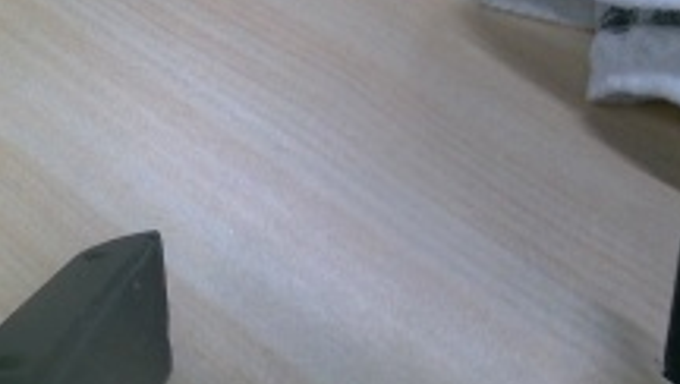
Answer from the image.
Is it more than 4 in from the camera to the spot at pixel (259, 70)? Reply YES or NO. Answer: YES
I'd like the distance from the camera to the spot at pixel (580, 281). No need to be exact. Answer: 5 in
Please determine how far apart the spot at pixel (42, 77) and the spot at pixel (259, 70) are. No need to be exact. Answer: 2 in
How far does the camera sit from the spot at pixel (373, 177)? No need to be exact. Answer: 5 in
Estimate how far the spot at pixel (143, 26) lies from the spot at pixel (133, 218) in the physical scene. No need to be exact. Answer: 2 in
